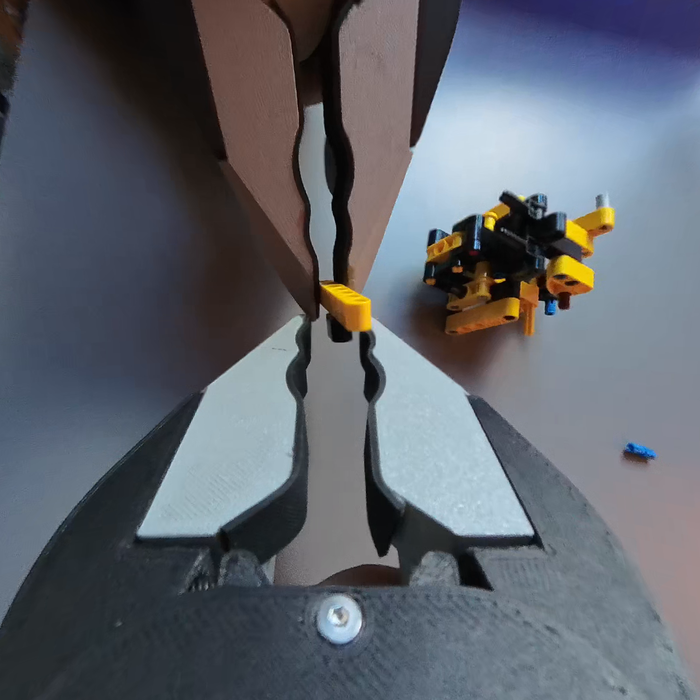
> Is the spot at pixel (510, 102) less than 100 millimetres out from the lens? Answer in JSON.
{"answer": false}
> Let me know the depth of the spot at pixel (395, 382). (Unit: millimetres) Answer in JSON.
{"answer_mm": 99}
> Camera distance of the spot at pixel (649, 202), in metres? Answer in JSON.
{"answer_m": 0.245}
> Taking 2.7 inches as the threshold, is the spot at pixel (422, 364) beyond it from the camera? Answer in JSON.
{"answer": true}
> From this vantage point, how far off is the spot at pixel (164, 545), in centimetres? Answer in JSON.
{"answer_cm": 6.1}
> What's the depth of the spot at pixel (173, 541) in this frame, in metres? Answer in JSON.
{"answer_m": 0.061}
